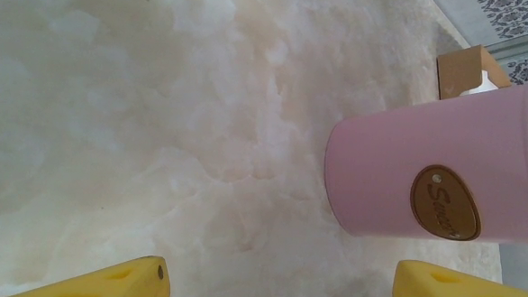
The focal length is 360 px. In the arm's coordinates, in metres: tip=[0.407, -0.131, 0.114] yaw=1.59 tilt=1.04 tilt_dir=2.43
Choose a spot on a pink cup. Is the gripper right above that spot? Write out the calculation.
Pink cup: at (476, 166)
Going straight down, the gripper lands at: (116, 257)
Offset right in the image ~ 0.153 m
Offset up in the image ~ 0.050 m
Image right, in the arm's axes = (cos(yaw), sin(yaw)) = (cos(1.59), sin(1.59)) = (-0.019, 1.000)
Image up, in the arm's axes = (-sin(yaw), cos(yaw)) = (-1.000, -0.019)
Move = offset right * image right + offset up * image up = 0.153 * (-0.019, 1.000) + 0.050 * (-1.000, -0.019) = (-0.053, 0.152) m
New position = tip + move = (0.407, -0.131) + (-0.053, 0.152) = (0.354, 0.021) m
Distance to move = sqrt((-0.053)**2 + 0.152**2) = 0.161 m
Lined up (within 0.02 m)? 0.161 >= 0.02, so no
